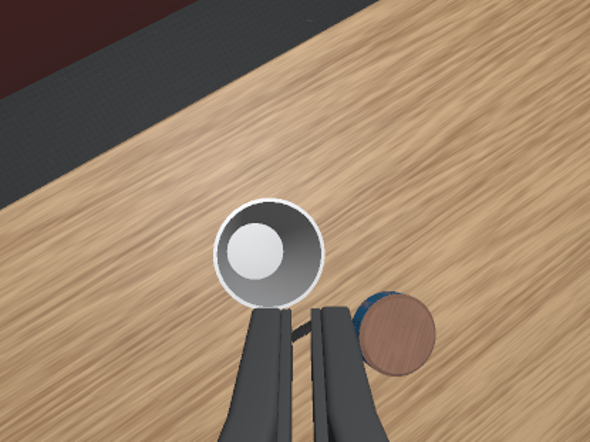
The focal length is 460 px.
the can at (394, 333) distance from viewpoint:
46.6 cm.
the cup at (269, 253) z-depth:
47.5 cm.
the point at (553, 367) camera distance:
54.2 cm.
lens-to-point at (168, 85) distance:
105.9 cm.
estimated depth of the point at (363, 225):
50.1 cm.
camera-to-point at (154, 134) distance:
46.1 cm.
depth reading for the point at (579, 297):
55.3 cm.
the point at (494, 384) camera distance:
52.5 cm.
